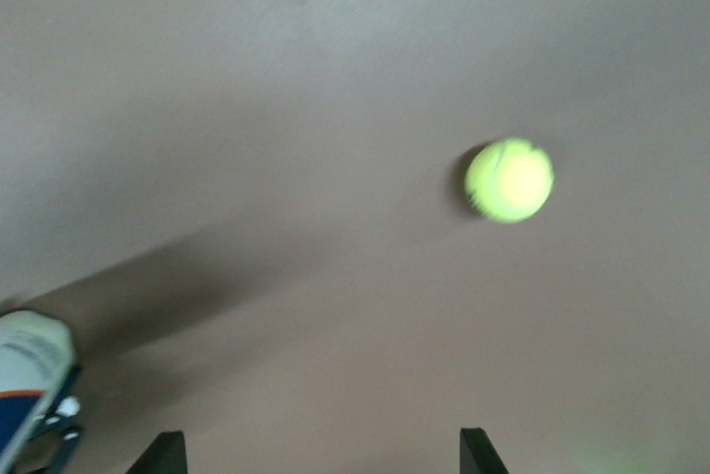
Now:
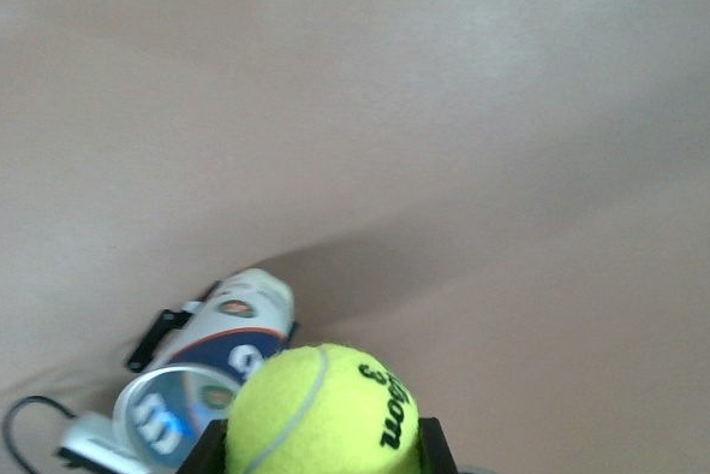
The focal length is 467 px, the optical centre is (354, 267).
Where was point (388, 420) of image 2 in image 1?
moved
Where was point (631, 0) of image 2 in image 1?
[426, 33]
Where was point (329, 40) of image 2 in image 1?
[79, 49]
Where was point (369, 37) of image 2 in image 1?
[130, 50]
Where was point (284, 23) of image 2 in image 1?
[13, 22]
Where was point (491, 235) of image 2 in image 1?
[287, 267]
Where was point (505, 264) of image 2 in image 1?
[302, 295]
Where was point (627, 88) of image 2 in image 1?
[424, 124]
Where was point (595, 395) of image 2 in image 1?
[395, 409]
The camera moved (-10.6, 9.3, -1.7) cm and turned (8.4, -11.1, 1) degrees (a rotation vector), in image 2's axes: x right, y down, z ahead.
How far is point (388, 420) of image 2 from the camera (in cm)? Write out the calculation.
Match in image 1: it moved, so can't triangulate
Depth ≈ 13.5 cm
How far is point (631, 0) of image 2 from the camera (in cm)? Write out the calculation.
Match in image 1: (426, 33)
Lens distortion: small
Corrected for the turn = (426, 33) rotated by (-8.4, 11.1, -1) degrees = (512, 103)
Parallax in x = 512 - 631 = -119 px
Pixels from centre = 512 - 354 = 158 px
Depth = (focal length * move right - pixels from centre * move ahead) / parallax = (467 * (-10.6) - 158 * (-1.7)) / (-119) = (-4950.2 - (-268.6)) / (-119) = -4681.6 / (-119) = 39.3 cm
